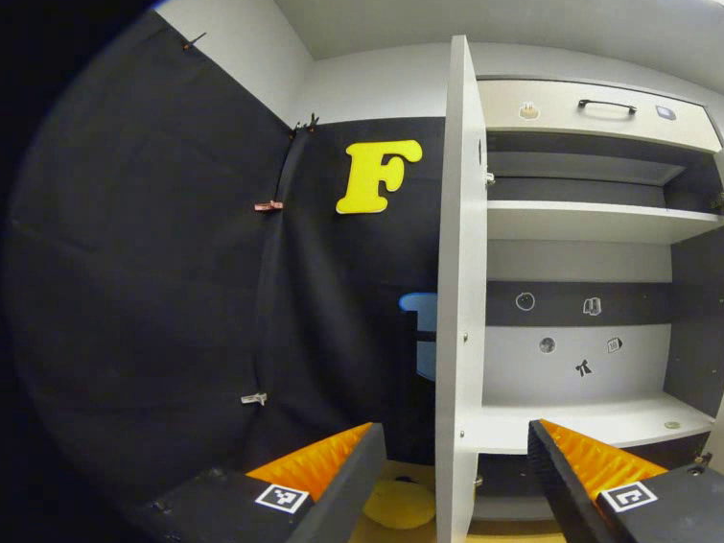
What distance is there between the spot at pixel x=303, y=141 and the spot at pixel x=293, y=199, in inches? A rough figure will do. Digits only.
12
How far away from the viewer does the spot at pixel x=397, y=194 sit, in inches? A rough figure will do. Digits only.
40
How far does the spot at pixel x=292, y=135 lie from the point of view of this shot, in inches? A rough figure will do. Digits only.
47
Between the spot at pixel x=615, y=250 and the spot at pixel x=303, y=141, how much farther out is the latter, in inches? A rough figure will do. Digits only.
26
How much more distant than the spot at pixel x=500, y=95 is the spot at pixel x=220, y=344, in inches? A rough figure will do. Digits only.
15
